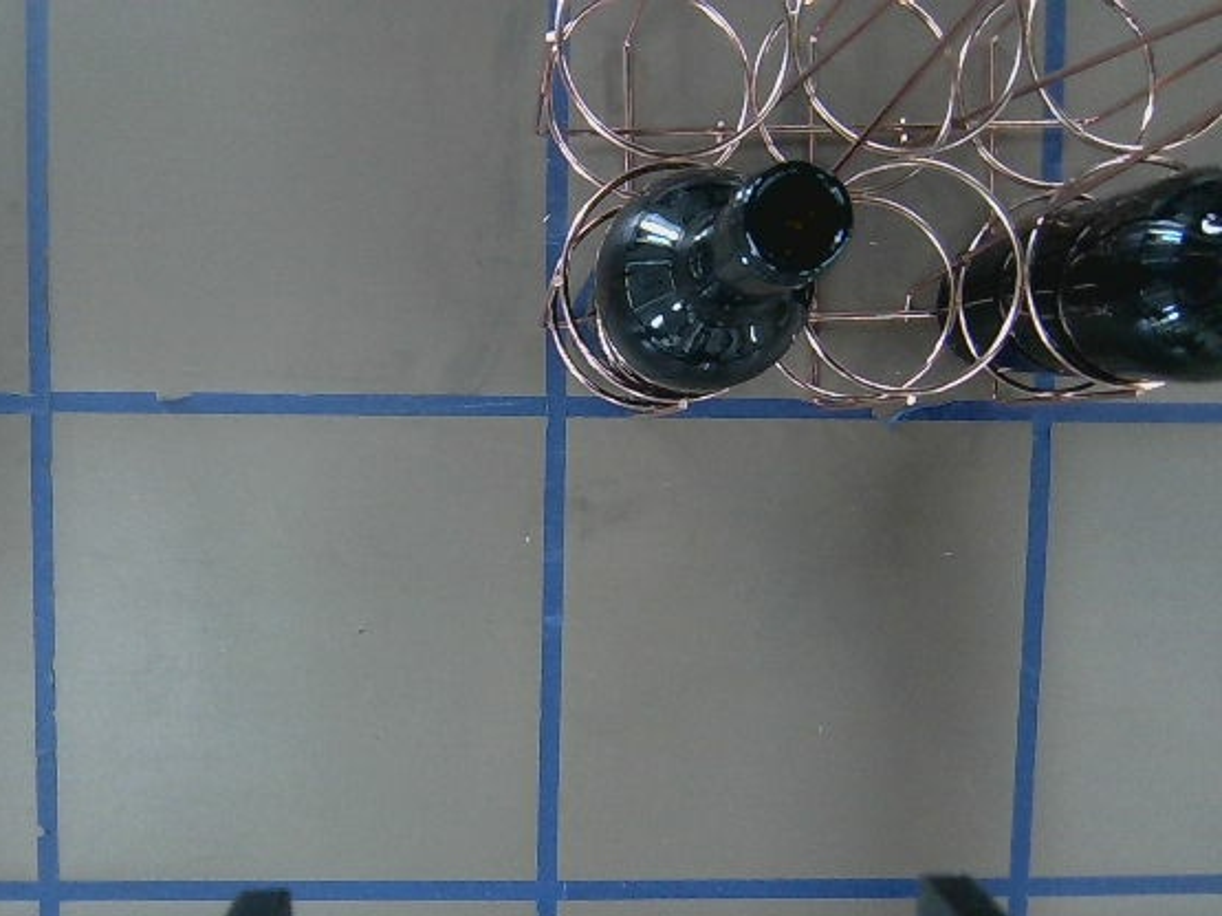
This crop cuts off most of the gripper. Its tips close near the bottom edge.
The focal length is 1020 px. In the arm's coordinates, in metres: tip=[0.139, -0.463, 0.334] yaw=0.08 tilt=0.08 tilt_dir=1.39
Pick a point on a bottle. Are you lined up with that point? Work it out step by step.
Bottle: at (696, 329)
Spot straight below the gripper: (536, 635)
Gap right in the image ≈ 0.045 m
Gap up in the image ≈ 0.117 m
Image right, in the arm's axes = (cos(yaw), sin(yaw)) = (cos(0.08), sin(0.08)) = (0.997, 0.080)
Image up, in the arm's axes = (-sin(yaw), cos(yaw)) = (-0.080, 0.997)
Move = gap right × image right + gap up × image up = 0.045 × (0.997, 0.080) + 0.117 × (-0.080, 0.997) = (0.036, 0.120) m
New position = tip + move = (0.139, -0.463) + (0.036, 0.120) = (0.175, -0.343) m
Length of the move = √(0.036² + 0.120²) = 0.125 m
Lined up (within 0.02 m)? 0.125 ≥ 0.02, so no
